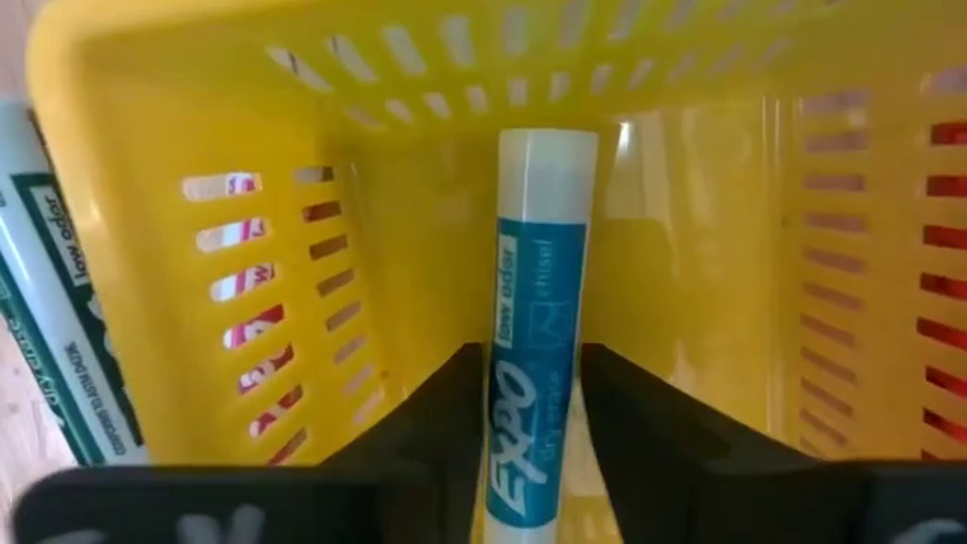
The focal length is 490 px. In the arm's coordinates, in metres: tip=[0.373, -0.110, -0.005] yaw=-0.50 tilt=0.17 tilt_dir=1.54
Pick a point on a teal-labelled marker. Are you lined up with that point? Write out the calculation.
Teal-labelled marker: pixel (532, 363)
Going straight down, the gripper lands at: (532, 358)
Gap right in the picture ≈ 0.000 m
Gap up in the picture ≈ 0.008 m
Picture right, in the arm's axes = (cos(yaw), sin(yaw)) = (cos(-0.50), sin(-0.50)) = (0.878, -0.479)
Picture up, in the arm's axes = (-sin(yaw), cos(yaw)) = (0.479, 0.878)
Move = gap right × picture right + gap up × picture up = 0.000 × (0.878, -0.479) + 0.008 × (0.479, 0.878) = (0.004, 0.007) m
New position = tip + move = (0.373, -0.110) + (0.004, 0.007) = (0.377, -0.103) m
Distance to move = √(0.004² + 0.007²) = 0.008 m
Lined up (within 0.02 m)? 0.008 < 0.02, so yes
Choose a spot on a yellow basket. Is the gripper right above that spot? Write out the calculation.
Yellow basket: pixel (378, 166)
Going straight down, the gripper lands at: (532, 358)
Gap right in the picture ≈ -0.033 m
Gap up in the picture ≈ 0.041 m
Picture right, in the arm's axes = (cos(yaw), sin(yaw)) = (cos(-0.50), sin(-0.50)) = (0.878, -0.479)
Picture up, in the arm's axes = (-sin(yaw), cos(yaw)) = (0.479, 0.878)
Move = gap right × picture right + gap up × picture up = -0.033 × (0.878, -0.479) + 0.041 × (0.479, 0.878) = (-0.009, 0.052) m
New position = tip + move = (0.373, -0.110) + (-0.009, 0.052) = (0.364, -0.058) m
Distance to move = √((-0.009)² + 0.052²) = 0.053 m
Lined up (within 0.02 m)? 0.053 ≥ 0.02, so no
